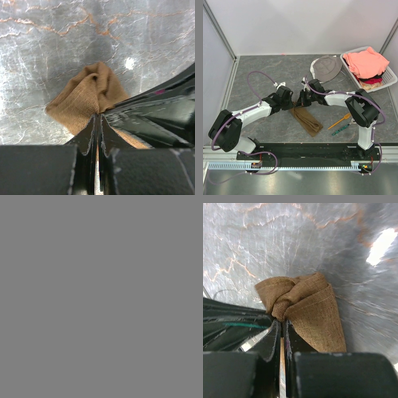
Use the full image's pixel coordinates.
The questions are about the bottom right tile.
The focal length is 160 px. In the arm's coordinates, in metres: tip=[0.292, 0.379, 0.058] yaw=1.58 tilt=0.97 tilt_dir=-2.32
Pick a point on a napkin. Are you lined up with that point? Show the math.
Napkin: pixel (316, 310)
Going straight down, the gripper lands at: (311, 312)
Offset right in the picture ~ 0.024 m
Offset up in the picture ~ 0.014 m
Picture right, in the arm's axes = (cos(yaw), sin(yaw)) = (cos(1.58), sin(1.58)) = (-0.009, 1.000)
Picture up, in the arm's axes = (-sin(yaw), cos(yaw)) = (-1.000, -0.009)
Move = offset right * picture right + offset up * picture up = 0.024 * (-0.009, 1.000) + 0.014 * (-1.000, -0.009) = (-0.014, 0.024) m
New position = tip + move = (0.292, 0.379) + (-0.014, 0.024) = (0.278, 0.403) m
Length of the move = sqrt((-0.014)**2 + 0.024**2) = 0.028 m
Lined up (within 0.02 m)? 0.028 >= 0.02, so no
